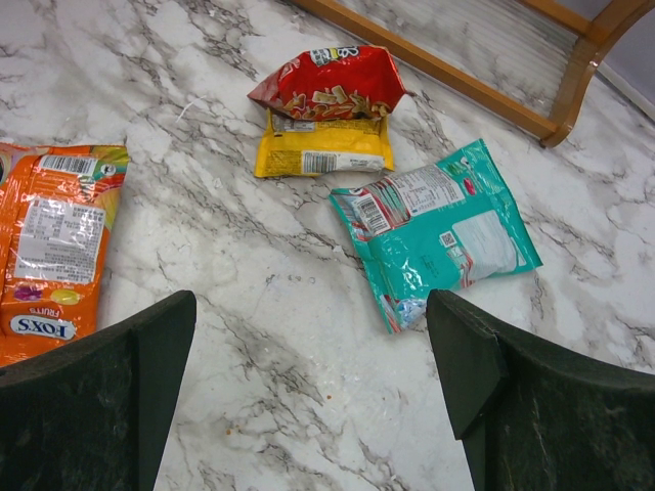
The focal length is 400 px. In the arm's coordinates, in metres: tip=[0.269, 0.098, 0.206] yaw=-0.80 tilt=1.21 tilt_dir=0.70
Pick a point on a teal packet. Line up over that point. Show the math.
Teal packet: pixel (440, 225)
Where the gripper would land: (277, 345)
Gap right in the image: about 0.134 m
Gap up in the image: about 0.097 m
Image right, in the arm's axes = (cos(yaw), sin(yaw)) = (cos(-0.80), sin(-0.80)) = (0.697, -0.717)
Image up, in the arm's axes = (-sin(yaw), cos(yaw)) = (0.717, 0.697)
Move = gap right * image right + gap up * image up = 0.134 * (0.697, -0.717) + 0.097 * (0.717, 0.697) = (0.163, -0.028) m
Target = tip + move = (0.269, 0.098) + (0.163, -0.028) = (0.432, 0.070) m
Length of the move = sqrt(0.163^2 + (-0.028)^2) = 0.165 m
Lined up before the move (within 0.02 m)? 0.165 >= 0.02, so no
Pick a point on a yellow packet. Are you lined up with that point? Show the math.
Yellow packet: pixel (294, 147)
Where the gripper would land: (277, 345)
Gap right in the image: about 0.008 m
Gap up in the image: about 0.168 m
Image right, in the arm's axes = (cos(yaw), sin(yaw)) = (cos(-0.80), sin(-0.80)) = (0.697, -0.717)
Image up, in the arm's axes = (-sin(yaw), cos(yaw)) = (0.717, 0.697)
Move = gap right * image right + gap up * image up = 0.008 * (0.697, -0.717) + 0.168 * (0.717, 0.697) = (0.126, 0.111) m
Target = tip + move = (0.269, 0.098) + (0.126, 0.111) = (0.395, 0.209) m
Length of the move = sqrt(0.126^2 + 0.111^2) = 0.168 m
Lined up (within 0.02 m)? 0.168 >= 0.02, so no
